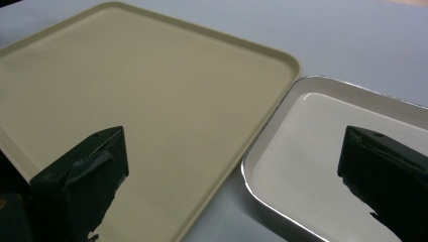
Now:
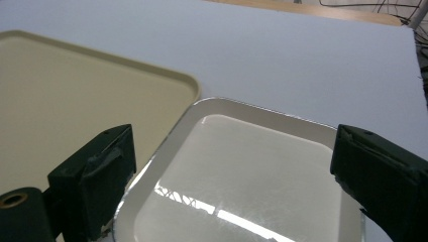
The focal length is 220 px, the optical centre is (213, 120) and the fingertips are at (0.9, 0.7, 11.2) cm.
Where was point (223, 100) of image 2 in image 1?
[326, 79]
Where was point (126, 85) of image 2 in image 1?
[223, 60]
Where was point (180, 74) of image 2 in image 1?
[278, 52]
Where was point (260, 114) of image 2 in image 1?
[366, 96]
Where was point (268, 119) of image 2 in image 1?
[372, 102]
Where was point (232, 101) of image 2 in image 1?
[335, 80]
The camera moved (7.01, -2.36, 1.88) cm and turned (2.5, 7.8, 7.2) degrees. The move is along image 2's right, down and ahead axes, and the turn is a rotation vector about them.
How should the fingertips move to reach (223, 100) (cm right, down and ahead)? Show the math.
In image 1: (326, 79)
Lens distortion: small
Without the rotation = (326, 79) rotated by (-2.5, -7.8, -7.2) degrees = (285, 80)
Disparity in x = 285 − 223 = 62 px
Pixels from centre = 285 − 213 = 72 px
Depth = (focal length × move right − pixels from centre × move ahead) ÷ disparity = (220 × 7.01 − 72 × 1.88) ÷ 62 = (1542.2 − 135.36) ÷ 62 = 1406.84 ÷ 62 = 22.7 cm
Right of the camera = (x − centre x) × depth ÷ focal length = (223 − 213) × 22.7 ÷ 220 = 1.0 cm
Down from the camera = (y − centre y) × depth ÷ focal length = (100 − 120) × 22.7 ÷ 220 = -2.1 cm
Offset = (right, down, depth) − fingertips = (1.0, -2.1, 22.7) − (0.9, 0.7, 11.2) = (0.1, -2.8, 11.5) cm
Is that point where the fingertips would close? no
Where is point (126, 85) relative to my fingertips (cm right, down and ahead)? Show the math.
In image 1: (223, 60)
Lens distortion: small
Without the rotation = (223, 60) rotated by (-2.5, -7.8, -7.2) degrees = (186, 71)
Disparity in x = 186 − 126 = 60 px
Pixels from centre = 186 − 213 = -27 px
Depth = (focal length × move right − pixels from centre × move ahead) ÷ disparity = (220 × 7.01 − (-27) × 1.88) ÷ 60 = (1542.2 − (-50.76)) ÷ 60 = 1592.96 ÷ 60 = 26.5 cm
Right of the camera = (x − centre x) × depth ÷ focal length = (126 − 213) × 26.5 ÷ 220 = -10.5 cm
Down from the camera = (y − centre y) × depth ÷ focal length = (85 − 120) × 26.5 ÷ 220 = -4.2 cm
Offset = (right, down, depth) − fingertips = (-10.5, -4.2, 26.5) − (0.9, 0.7, 11.2) = (-11.4, -4.9, 15.3) cm
Is that point where the fingertips would close? no
